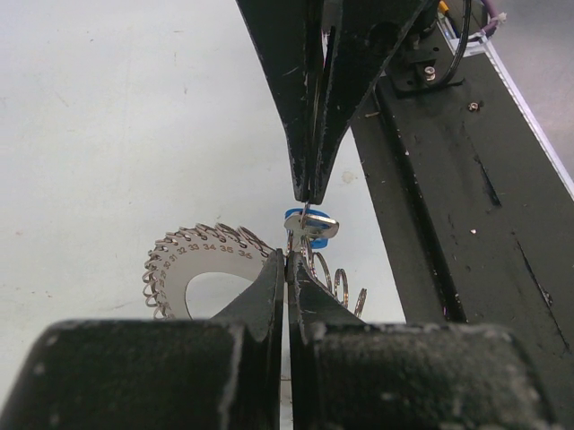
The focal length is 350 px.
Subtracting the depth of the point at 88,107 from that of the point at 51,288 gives -8.8 centimetres.
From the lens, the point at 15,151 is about 36.8 centimetres away.
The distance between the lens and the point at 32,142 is 37.1 centimetres.
